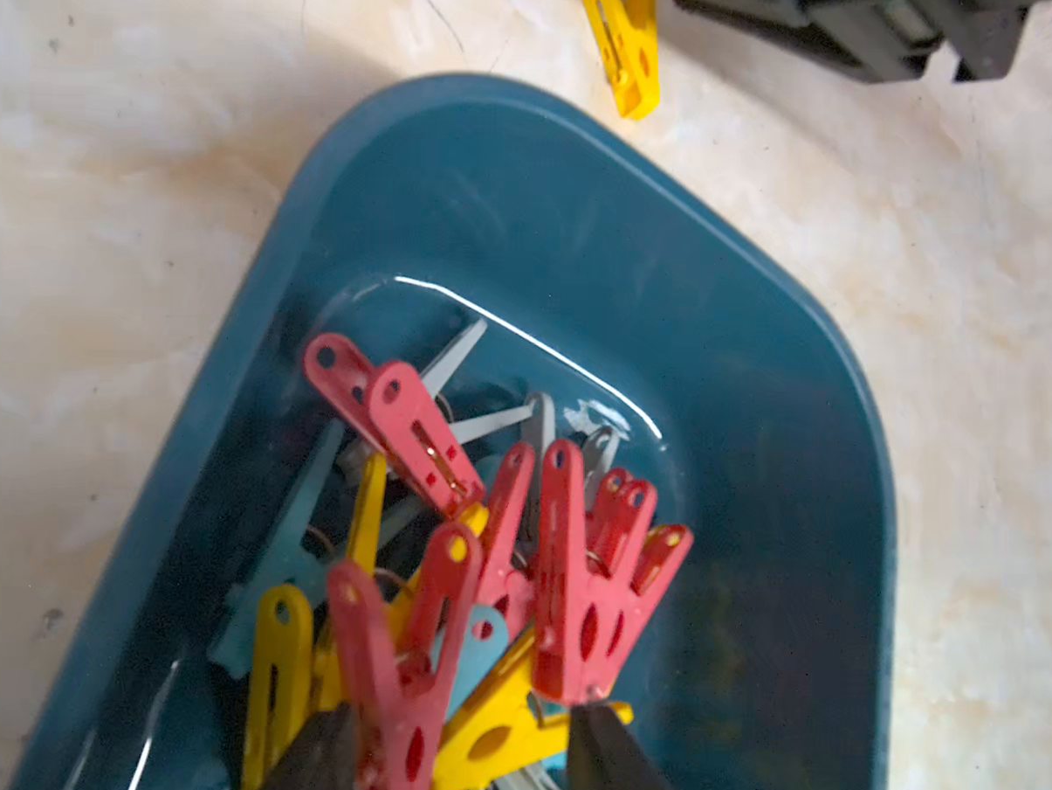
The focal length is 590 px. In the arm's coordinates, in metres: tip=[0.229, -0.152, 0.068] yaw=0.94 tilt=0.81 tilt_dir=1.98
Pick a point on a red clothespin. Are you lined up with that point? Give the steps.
Red clothespin: pixel (398, 706)
Spot straight below the gripper: (409, 708)
Gap right in the picture ≈ -0.002 m
Gap up in the picture ≈ 0.001 m
Picture right, in the arm's axes = (cos(yaw), sin(yaw)) = (cos(0.94), sin(0.94)) = (0.590, 0.808)
Picture up, in the arm's axes = (-sin(yaw), cos(yaw)) = (-0.808, 0.590)
Move = gap right × picture right + gap up × picture up = -0.002 × (0.590, 0.808) + 0.001 × (-0.808, 0.590) = (-0.002, -0.001) m
Target = tip + move = (0.229, -0.152) + (-0.002, -0.001) = (0.227, -0.153) m
Distance to move = √((-0.002)² + (-0.001)²) = 0.002 m
Lined up (within 0.02 m)? 0.002 < 0.02, so yes
